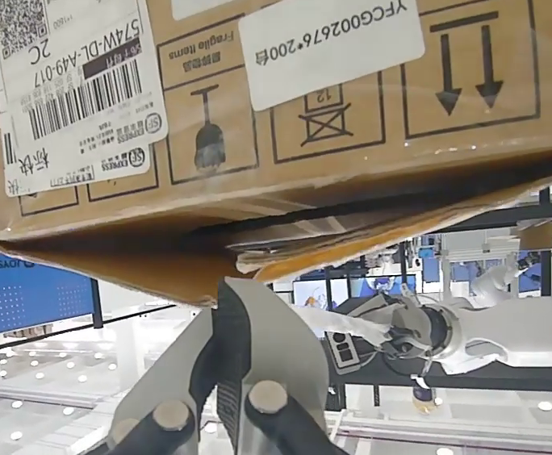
Input: Can you see whether the surface at (102, 143) or the surface at (551, 343) is farther from the camera?
Output: surface at (551, 343)
Input: In the actual world, the surface at (164, 69) is how far from the surface at (19, 150)? In centimeters, please.
Output: 7.4
Input: Distance between the surface at (102, 143) and the surface at (138, 35) please
In centimeters, please.
Output: 4.0
Input: Camera-to-surface at (164, 69) range? In centimeters, please.
Output: 14.0
Input: The surface at (288, 404) and the surface at (19, 150): which is further from the camera?
Output: surface at (19, 150)
Input: distance the surface at (288, 404) and the surface at (301, 27)
In centimeters, please.
Output: 11.1
Input: From this vantage point, how far off is the surface at (301, 27)? In centimeters, please.
Output: 12.9
Input: How far from the camera would you say the surface at (138, 35) is? In centimeters, please.
Output: 14.3
